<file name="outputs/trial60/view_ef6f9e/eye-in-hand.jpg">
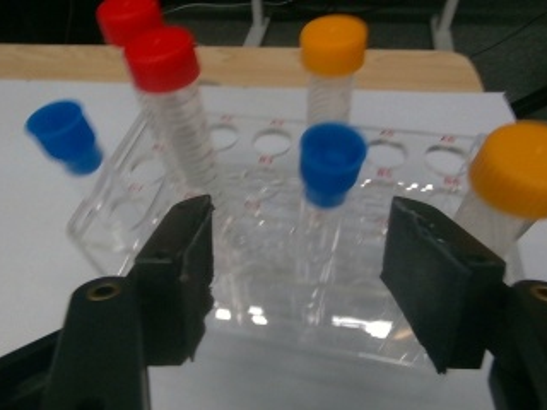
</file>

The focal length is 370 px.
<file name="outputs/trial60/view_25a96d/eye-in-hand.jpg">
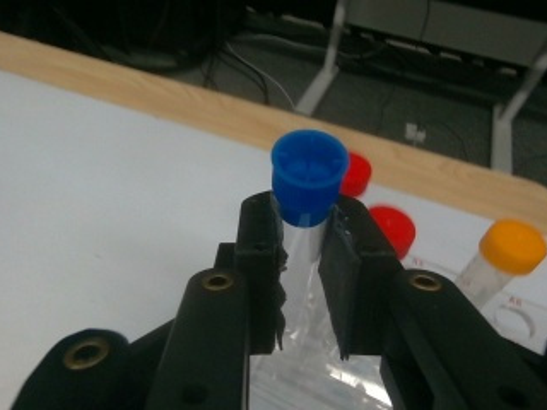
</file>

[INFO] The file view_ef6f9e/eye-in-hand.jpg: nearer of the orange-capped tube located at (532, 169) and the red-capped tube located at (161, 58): the orange-capped tube
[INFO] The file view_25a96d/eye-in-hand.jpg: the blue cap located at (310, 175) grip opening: 0.5 inches
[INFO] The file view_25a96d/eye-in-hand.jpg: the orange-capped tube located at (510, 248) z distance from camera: 5.5 inches
